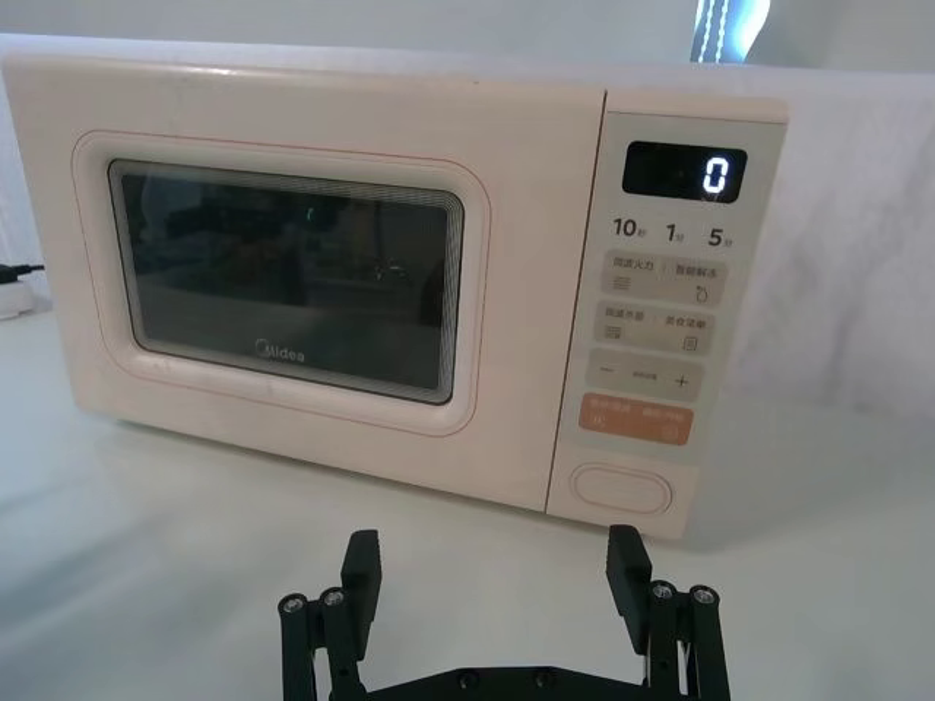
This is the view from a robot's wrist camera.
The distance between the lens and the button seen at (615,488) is 33 centimetres.
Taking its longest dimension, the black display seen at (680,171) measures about 5 centimetres.
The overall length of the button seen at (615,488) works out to 6 centimetres.
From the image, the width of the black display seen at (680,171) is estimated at 2 centimetres.
